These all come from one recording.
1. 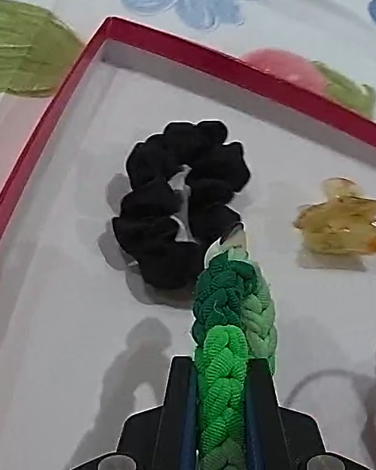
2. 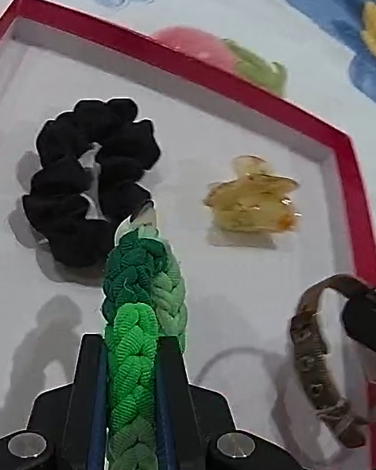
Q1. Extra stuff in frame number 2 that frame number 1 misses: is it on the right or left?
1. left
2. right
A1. 2

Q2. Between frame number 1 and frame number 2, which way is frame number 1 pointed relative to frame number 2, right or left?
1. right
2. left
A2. 2

